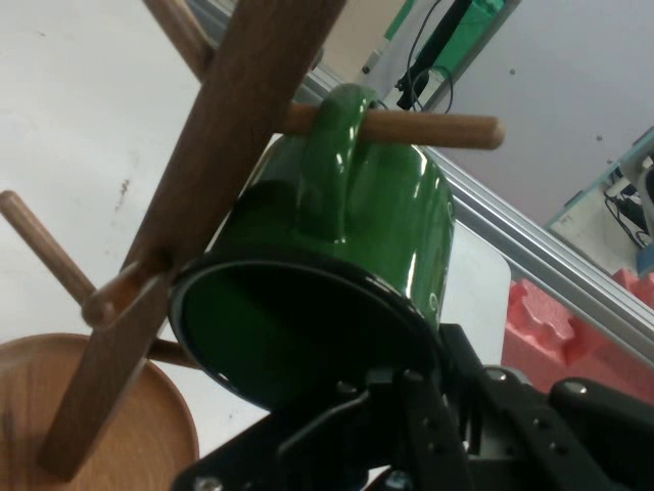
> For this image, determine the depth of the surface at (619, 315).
103.6cm
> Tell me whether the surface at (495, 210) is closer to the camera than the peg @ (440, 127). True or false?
false
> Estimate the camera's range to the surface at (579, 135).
110.5cm
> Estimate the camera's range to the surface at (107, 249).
47.5cm
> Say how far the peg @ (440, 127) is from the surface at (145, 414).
29.1cm
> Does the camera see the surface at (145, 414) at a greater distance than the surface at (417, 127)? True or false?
true
